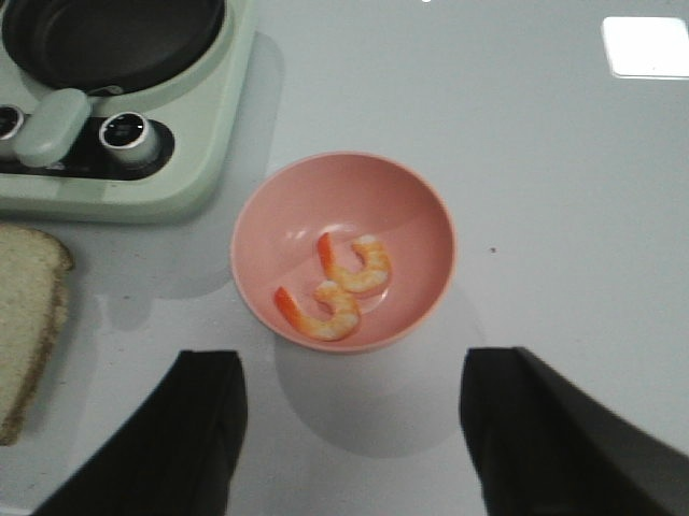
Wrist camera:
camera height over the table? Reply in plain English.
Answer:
It's 12.9 in up.
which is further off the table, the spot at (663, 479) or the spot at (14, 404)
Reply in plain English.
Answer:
It's the spot at (663, 479).
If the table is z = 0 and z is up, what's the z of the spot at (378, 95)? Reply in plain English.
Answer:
Its height is 0.0 in.
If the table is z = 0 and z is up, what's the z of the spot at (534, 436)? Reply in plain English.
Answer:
It's 9.3 in up.
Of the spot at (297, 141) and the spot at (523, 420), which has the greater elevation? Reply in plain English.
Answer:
It's the spot at (523, 420).
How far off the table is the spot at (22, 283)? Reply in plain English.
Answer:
It's 1.3 in up.
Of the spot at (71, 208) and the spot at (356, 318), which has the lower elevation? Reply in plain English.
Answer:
It's the spot at (356, 318).
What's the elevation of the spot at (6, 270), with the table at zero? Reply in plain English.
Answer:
Its height is 1.3 in.
